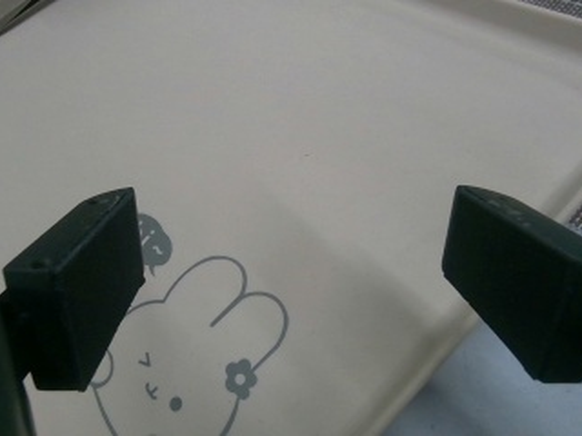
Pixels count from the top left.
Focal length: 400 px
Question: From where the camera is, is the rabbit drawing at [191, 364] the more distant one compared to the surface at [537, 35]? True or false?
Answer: False

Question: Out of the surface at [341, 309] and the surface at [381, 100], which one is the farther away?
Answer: The surface at [381, 100]

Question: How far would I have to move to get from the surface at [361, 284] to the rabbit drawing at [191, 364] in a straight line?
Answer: 6.4cm

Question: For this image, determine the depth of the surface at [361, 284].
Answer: 13.7cm

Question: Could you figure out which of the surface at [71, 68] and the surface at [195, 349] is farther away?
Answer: The surface at [71, 68]

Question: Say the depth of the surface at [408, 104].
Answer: 17.2cm

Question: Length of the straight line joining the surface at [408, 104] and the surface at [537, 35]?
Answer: 6.0cm

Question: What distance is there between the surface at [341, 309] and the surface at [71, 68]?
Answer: 22.6cm

